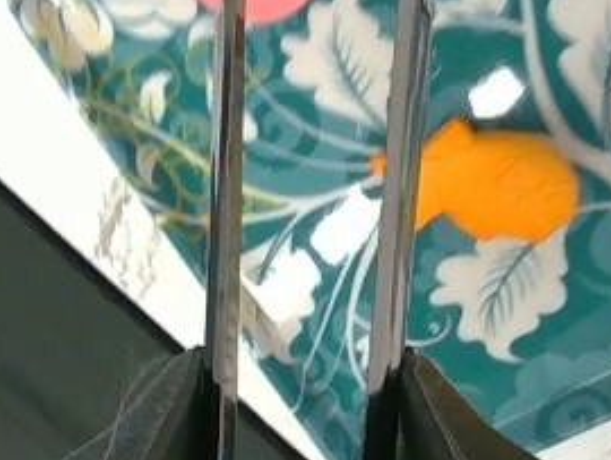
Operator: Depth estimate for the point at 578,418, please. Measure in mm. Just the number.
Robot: 300
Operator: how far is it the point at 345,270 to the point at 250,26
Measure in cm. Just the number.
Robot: 8.7
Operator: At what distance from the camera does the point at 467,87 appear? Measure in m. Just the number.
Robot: 0.276
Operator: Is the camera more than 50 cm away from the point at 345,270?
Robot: nope
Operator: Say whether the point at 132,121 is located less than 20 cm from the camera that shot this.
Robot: nope
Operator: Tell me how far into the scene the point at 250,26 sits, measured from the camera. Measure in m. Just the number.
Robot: 0.277
